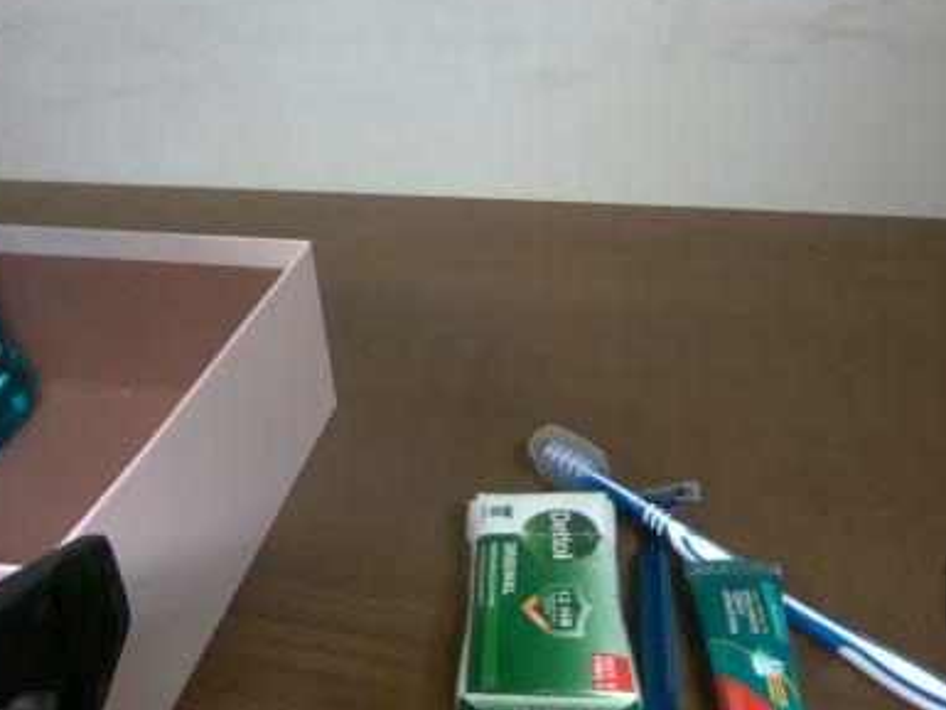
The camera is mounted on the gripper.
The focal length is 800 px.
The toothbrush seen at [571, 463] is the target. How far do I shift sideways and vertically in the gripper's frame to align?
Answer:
Go 1.0 inches right and 5.3 inches down.
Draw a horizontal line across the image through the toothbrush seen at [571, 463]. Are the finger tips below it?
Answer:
Yes.
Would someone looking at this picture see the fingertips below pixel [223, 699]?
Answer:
No.
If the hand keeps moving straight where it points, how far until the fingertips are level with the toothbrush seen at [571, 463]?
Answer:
Around 7.9 inches forward.
